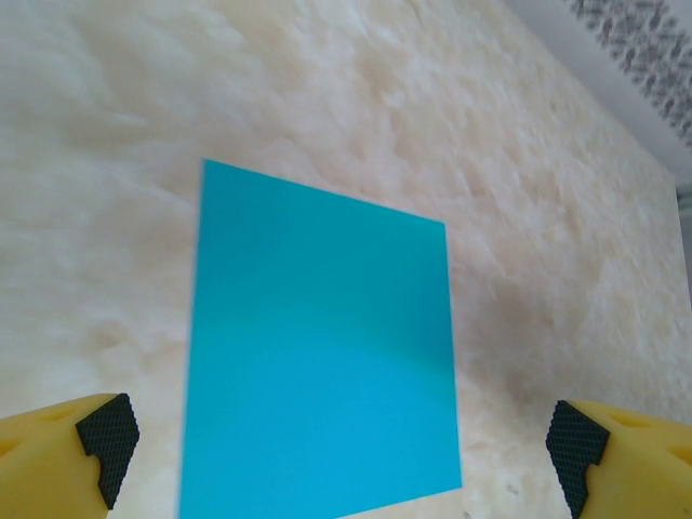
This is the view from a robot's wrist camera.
Question: Range to the surface at x=488, y=114 in cm? Tell me briefly.
Answer: Roughly 40.4 cm from the viewpoint.

Question: Could you figure out which of the surface at x=302, y=69 and the surface at x=581, y=168 is farther away? Tell me briefly.
Answer: The surface at x=581, y=168, I'd say.

Question: Figure out whether the surface at x=463, y=20 or the surface at x=399, y=320 is nearer the camera. Tell me briefly.
Answer: The surface at x=399, y=320, I think.

Question: Any idea how far the surface at x=488, y=114 is from the surface at x=302, y=69 in cm? Tell me briefly.
Answer: About 20.7 cm.

Question: Please estimate how far the surface at x=463, y=20 lies from the surface at x=466, y=125. Use cm. Tell me briefly.
Answer: Just about 12.0 cm.

Question: Checking: how far is the surface at x=466, y=125 from my camera right now in cm? Tell me briefly.
Answer: 37.9 cm.

Question: How far back from the lens is the surface at x=648, y=494 in cm? Tell me briefly.
Answer: Maybe 6.6 cm.

